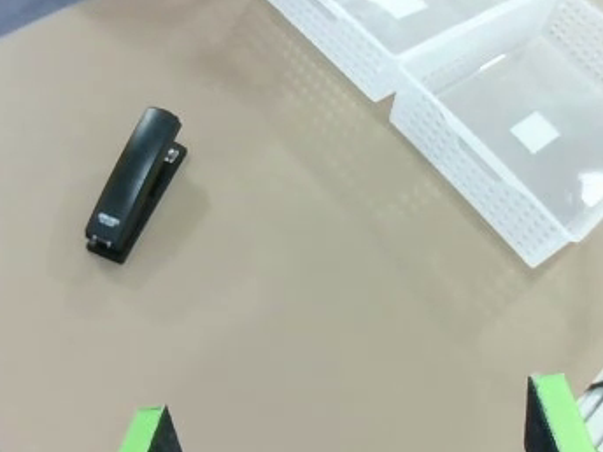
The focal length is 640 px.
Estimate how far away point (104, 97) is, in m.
0.555
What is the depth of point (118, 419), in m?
0.423
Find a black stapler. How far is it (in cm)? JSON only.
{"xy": [149, 160], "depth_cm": 46.7}
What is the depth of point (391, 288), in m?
0.504
